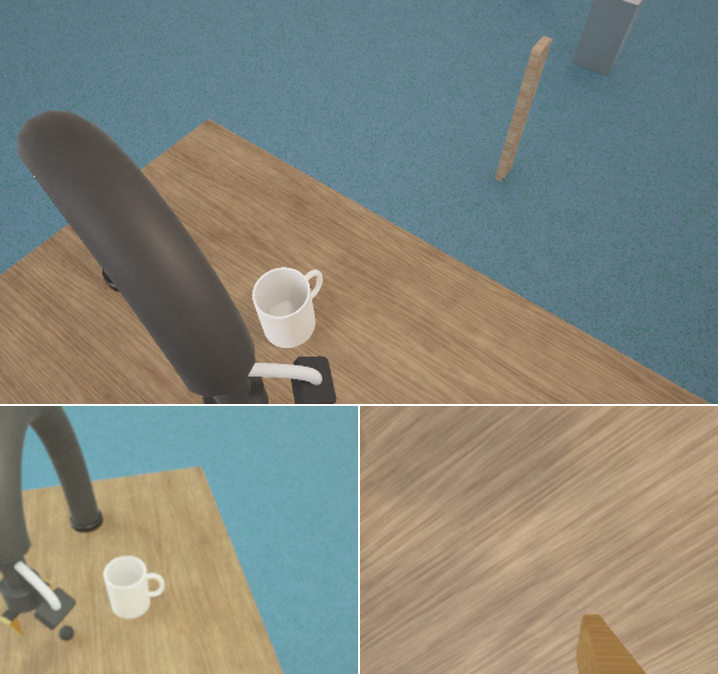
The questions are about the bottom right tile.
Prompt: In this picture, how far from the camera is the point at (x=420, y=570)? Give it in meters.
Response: 0.269 m, roughly.

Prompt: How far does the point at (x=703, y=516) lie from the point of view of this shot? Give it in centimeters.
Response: Maybe 27.2 cm.

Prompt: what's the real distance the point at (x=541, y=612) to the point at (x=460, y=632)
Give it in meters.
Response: roughly 0.046 m

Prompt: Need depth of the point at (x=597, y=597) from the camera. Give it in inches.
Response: I'd estimate 11.5 in.

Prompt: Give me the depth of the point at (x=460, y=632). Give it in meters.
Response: Its depth is about 0.294 m.

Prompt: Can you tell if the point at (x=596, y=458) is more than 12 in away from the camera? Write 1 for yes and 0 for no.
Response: 0

